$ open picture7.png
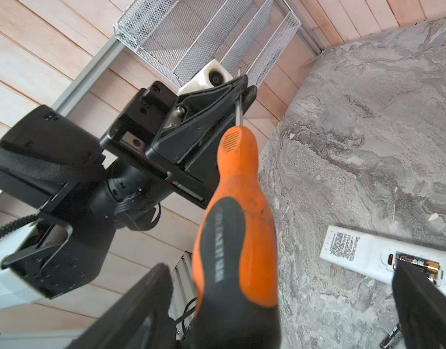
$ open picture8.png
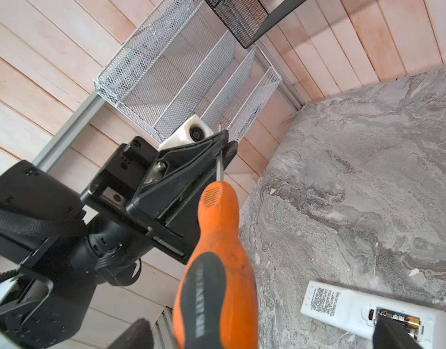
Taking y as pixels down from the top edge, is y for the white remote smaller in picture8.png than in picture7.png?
No.
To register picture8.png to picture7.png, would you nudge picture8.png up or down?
Up.
